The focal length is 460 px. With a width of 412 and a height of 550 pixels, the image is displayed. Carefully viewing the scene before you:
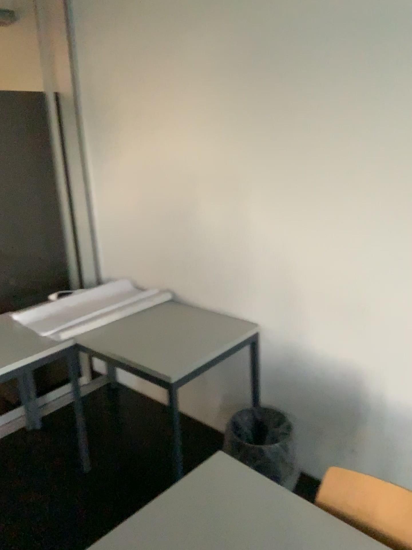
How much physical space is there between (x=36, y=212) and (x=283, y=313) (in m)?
1.66

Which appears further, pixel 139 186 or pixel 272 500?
pixel 139 186

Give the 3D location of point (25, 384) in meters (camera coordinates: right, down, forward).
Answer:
(-1.01, 0.65, 2.58)

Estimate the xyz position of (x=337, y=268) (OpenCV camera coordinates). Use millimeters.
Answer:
(533, -2, 1862)

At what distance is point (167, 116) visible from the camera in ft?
7.48

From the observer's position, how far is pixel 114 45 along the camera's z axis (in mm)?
2410

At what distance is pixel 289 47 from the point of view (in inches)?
69.6

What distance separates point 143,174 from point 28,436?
1614 mm

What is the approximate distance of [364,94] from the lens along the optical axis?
162 centimetres

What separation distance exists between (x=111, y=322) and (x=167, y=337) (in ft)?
1.09

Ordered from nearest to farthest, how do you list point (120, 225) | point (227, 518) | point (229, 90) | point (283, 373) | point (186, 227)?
point (227, 518)
point (229, 90)
point (283, 373)
point (186, 227)
point (120, 225)

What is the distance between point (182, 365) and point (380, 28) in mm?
1407

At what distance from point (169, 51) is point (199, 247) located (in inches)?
37.0

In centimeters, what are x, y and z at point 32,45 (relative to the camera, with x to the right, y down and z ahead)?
(-109, -141, 290)

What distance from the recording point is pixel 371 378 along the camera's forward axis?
6.15ft

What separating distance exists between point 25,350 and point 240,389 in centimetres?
108

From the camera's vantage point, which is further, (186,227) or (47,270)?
(47,270)

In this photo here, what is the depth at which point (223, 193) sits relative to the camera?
2166mm

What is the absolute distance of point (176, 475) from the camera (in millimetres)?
2141

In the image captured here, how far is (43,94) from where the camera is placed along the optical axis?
2795 mm

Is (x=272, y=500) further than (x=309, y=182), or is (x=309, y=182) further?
(x=309, y=182)

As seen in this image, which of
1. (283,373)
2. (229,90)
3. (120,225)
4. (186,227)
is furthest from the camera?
(120,225)

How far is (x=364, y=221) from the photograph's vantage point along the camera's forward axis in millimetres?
1737
